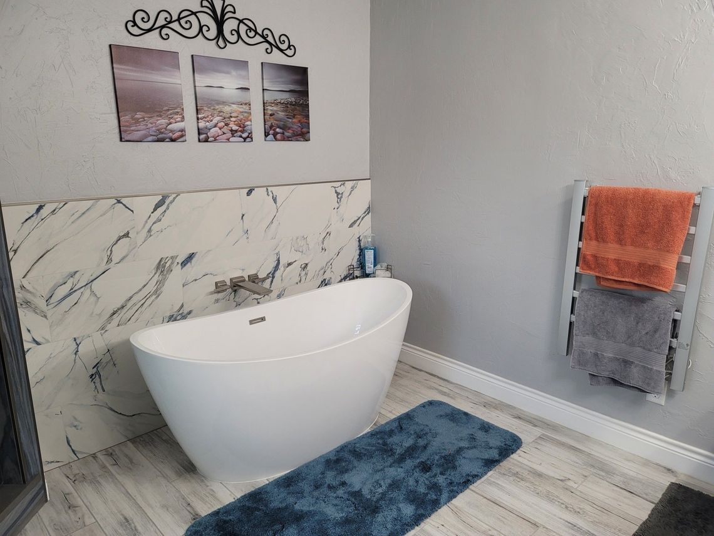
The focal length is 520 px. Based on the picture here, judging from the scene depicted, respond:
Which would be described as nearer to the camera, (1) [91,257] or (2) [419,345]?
(1) [91,257]

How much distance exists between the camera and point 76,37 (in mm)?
2107

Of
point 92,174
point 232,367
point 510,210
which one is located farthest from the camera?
point 510,210

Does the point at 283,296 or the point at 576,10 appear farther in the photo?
the point at 283,296

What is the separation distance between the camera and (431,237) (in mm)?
3062

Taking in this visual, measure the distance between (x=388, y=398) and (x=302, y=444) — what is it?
0.79 metres

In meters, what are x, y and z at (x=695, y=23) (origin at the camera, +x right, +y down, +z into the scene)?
(1.28, -0.92, 1.95)

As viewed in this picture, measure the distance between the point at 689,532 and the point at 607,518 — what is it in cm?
27

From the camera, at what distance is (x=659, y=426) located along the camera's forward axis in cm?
229

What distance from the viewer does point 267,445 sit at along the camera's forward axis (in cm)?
212

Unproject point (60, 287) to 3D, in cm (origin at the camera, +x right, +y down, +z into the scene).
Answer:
(-126, 8, 220)

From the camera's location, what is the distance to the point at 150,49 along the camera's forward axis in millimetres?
2312

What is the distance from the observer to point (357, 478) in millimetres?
2188

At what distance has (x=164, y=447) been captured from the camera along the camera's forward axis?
2.45 meters

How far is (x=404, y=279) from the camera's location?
3.28 m

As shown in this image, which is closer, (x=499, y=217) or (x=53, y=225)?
(x=53, y=225)

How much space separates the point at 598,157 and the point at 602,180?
11 centimetres

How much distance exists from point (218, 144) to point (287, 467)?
159 cm

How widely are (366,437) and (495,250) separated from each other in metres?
1.17

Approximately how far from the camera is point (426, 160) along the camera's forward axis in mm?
2986

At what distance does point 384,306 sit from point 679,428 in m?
1.50

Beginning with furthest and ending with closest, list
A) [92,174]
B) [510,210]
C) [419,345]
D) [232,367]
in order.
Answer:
[419,345], [510,210], [92,174], [232,367]

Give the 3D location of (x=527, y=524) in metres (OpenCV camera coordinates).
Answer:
(0.64, 0.97, 1.94)
